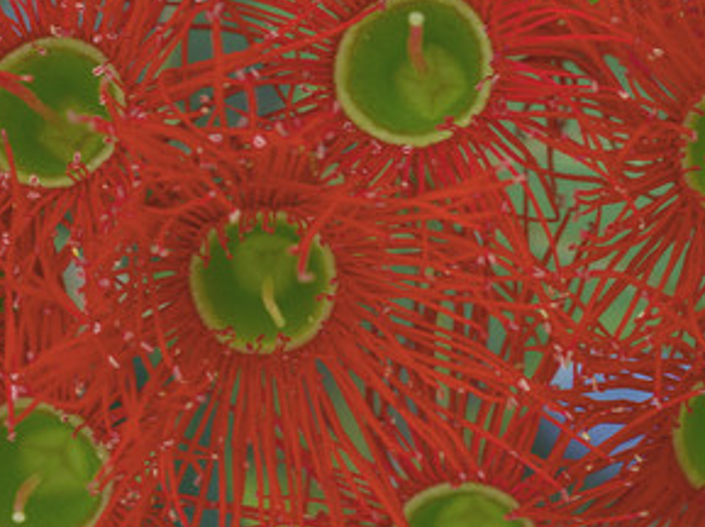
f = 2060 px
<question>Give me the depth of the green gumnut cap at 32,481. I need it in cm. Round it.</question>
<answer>17 centimeters</answer>
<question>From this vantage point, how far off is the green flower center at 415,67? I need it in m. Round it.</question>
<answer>0.16 meters</answer>
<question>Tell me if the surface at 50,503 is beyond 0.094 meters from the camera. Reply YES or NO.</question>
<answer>YES</answer>
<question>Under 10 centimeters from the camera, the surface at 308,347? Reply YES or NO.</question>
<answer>NO</answer>
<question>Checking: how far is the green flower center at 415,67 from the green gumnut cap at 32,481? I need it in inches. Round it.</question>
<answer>2 inches</answer>
